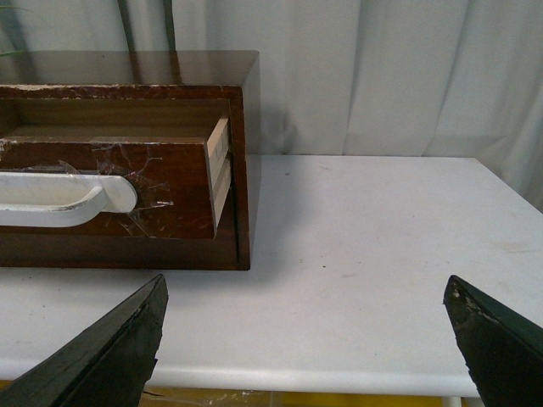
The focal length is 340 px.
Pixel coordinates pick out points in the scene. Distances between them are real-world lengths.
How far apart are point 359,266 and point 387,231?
0.09m

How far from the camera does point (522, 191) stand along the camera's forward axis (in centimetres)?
64.3

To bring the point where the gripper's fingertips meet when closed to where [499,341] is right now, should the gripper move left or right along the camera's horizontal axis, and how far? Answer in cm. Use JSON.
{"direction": "right", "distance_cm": 4.6}

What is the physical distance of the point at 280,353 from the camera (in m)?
0.30

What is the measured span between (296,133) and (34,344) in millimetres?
497

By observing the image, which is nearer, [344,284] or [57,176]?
[57,176]

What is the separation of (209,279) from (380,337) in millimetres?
188

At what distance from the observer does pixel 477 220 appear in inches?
19.09

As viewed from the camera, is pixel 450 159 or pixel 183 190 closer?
pixel 183 190

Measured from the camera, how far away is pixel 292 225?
0.47m

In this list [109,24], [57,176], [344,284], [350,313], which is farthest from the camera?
[109,24]

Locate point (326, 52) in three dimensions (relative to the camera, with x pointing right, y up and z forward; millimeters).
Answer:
(88, 253, 545)

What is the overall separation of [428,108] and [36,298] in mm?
643

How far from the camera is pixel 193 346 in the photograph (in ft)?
1.01

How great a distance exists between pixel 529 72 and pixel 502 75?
0.04 metres

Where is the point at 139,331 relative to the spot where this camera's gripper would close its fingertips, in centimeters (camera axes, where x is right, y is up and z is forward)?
(-4.0, -0.8, -1.8)

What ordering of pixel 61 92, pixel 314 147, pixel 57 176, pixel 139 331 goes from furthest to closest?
pixel 314 147 → pixel 61 92 → pixel 57 176 → pixel 139 331

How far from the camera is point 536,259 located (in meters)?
0.41

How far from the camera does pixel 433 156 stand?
25.76 inches

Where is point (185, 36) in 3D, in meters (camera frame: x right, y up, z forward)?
(-0.137, 0.274, 0.534)

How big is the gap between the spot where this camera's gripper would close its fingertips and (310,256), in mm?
322

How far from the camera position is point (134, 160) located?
0.22 meters

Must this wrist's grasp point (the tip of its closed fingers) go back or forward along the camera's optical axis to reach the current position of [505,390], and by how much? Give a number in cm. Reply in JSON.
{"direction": "back", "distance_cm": 2.2}

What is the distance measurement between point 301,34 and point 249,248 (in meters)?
0.36

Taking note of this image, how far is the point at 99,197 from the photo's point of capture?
225 mm

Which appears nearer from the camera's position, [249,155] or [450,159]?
[249,155]

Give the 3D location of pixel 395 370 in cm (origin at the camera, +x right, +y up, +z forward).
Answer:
(10.7, -14.0, 28.8)
